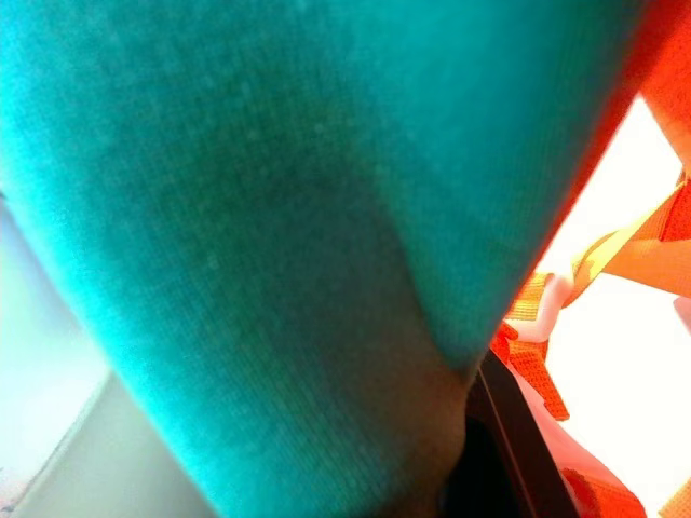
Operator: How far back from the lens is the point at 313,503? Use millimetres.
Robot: 55 mm.
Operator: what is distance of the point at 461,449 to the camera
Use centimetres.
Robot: 6.3 cm.
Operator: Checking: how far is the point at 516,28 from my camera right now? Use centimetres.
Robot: 4.7 cm.
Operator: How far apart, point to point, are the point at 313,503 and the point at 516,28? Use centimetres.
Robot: 6.3 cm.
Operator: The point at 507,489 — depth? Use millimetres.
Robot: 57 mm.
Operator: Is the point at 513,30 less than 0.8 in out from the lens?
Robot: No.
